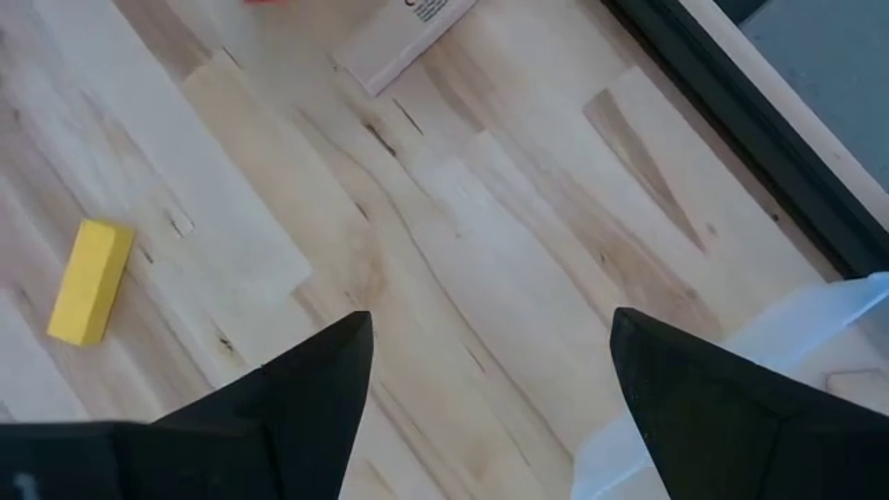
1. Of the yellow block at (90,282) or the wood block at (403,40), which one would someone be wrong to call the one on the right in this photo?
The yellow block
2. To widen the gap between the wood block at (403,40) and the yellow block at (90,282) by nudging only the yellow block at (90,282), which side of the yellow block at (90,282) do you touch, left or right, in the camera's view?
Right
3. In standard image coordinates, where y grows downward, which of the yellow block at (90,282) or the wood block at (403,40) has the larger y value?
The yellow block
